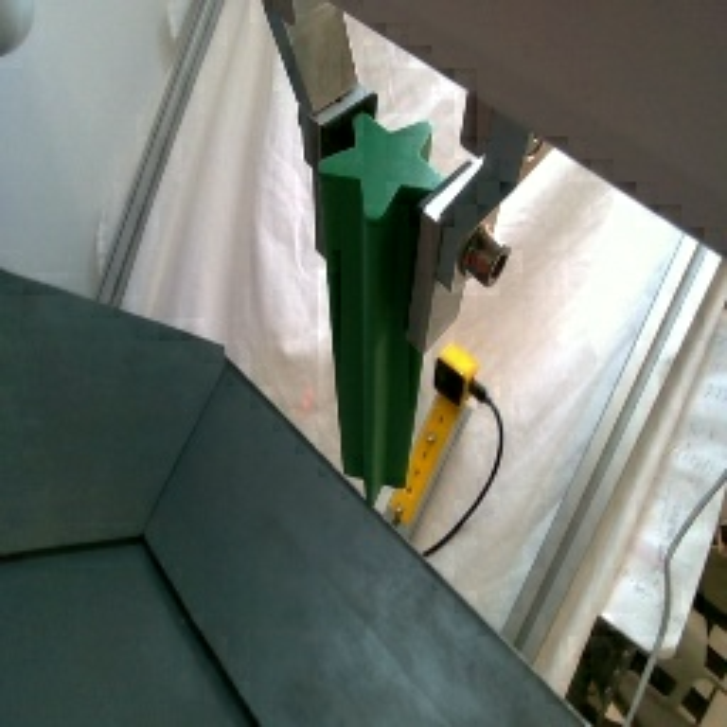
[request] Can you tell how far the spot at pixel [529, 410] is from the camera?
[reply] 55.0 cm
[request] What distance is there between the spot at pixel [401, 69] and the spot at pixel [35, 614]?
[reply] 75.1 cm
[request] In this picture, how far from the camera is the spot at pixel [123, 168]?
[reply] 98.9 cm
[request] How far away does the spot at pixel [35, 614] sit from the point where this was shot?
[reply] 37.9 cm
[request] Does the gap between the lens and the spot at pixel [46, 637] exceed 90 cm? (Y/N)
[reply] N
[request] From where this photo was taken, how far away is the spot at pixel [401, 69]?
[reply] 75.8 cm
